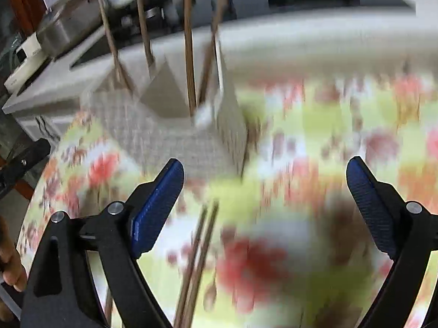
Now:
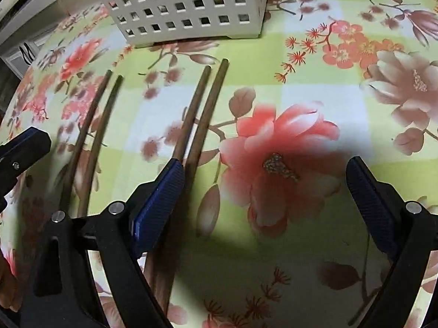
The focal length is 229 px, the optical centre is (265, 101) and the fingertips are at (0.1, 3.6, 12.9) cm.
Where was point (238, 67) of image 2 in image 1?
[225, 207]
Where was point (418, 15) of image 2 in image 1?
[375, 139]
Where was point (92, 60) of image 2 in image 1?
[115, 177]
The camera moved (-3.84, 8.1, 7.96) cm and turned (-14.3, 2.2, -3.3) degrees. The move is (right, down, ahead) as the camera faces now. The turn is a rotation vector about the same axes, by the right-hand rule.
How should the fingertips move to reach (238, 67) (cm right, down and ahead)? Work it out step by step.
Same point in image 1: (225, 207)
Lens distortion: too large to triangulate
Estimated depth ≈ 17.5 cm
Right of the camera = (x − centre x) × depth ÷ focal length = (238 − 265) × 17.5 ÷ 229 = -2.1 cm
Down from the camera = (y − centre y) × depth ÷ focal length = (67 − 101) × 17.5 ÷ 229 = -2.6 cm
From the fingertips = (right, down, depth) − fingertips = (-2.1, -2.6, 17.5) − (0.1, 3.6, 12.9) = (-2.2, -6.2, 4.6) cm
Would closing now pinch that exact spot? no
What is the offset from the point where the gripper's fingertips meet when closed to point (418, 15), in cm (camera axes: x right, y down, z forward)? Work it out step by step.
Same point in image 1: (375, 139)
Lens distortion: too large to triangulate
Estimated depth ≈ 19.5 cm
Right of the camera ≈ 16.7 cm
Down from the camera ≈ -9.4 cm
From the fingertips = (right, down, depth) − fingertips = (16.7, -9.4, 19.5) − (0.1, 3.6, 12.9) = (16.6, -13.0, 6.6) cm
Would closing now pinch that exact spot? no
